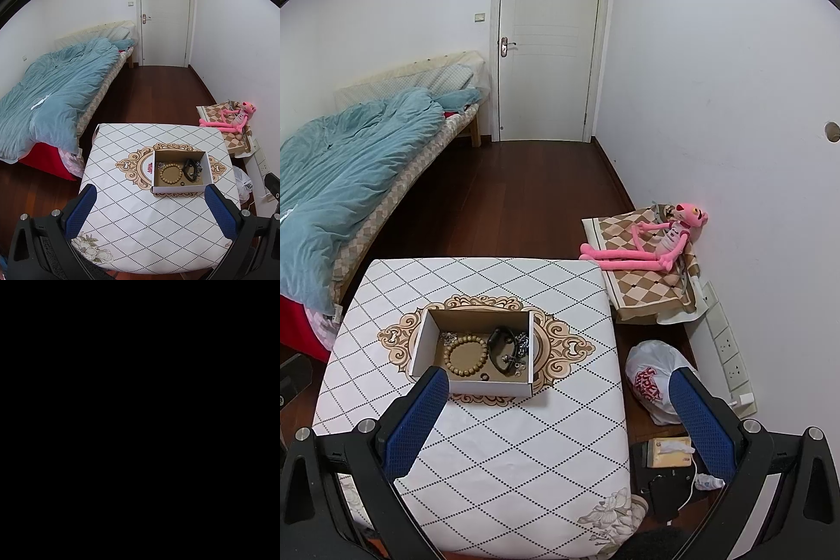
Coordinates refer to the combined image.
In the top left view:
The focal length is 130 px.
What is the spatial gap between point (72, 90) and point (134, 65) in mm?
2035

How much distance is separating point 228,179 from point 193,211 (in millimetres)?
188

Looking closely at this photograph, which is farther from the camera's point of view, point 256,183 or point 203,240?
point 256,183

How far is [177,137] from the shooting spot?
1.748 ft

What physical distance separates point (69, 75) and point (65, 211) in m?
1.050

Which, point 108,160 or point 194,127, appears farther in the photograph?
point 194,127

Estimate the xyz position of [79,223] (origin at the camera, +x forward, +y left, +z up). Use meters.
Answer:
(0.071, 0.043, -0.056)

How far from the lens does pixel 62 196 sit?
2.643ft

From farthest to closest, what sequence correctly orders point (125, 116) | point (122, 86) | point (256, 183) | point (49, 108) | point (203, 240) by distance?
point (122, 86) → point (125, 116) → point (256, 183) → point (49, 108) → point (203, 240)

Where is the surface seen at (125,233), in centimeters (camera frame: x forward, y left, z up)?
(31.7, 4.7, -27.3)

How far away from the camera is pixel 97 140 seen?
0.546 m

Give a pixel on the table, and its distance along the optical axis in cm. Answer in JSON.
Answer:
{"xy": [132, 215], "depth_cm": 35.2}

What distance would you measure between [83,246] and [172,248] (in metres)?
0.271

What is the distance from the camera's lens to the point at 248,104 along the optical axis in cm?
66.1

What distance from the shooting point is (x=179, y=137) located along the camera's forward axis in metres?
0.530

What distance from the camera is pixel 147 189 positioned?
1.325ft

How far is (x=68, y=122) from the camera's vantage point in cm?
50.3

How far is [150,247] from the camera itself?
11.19 inches
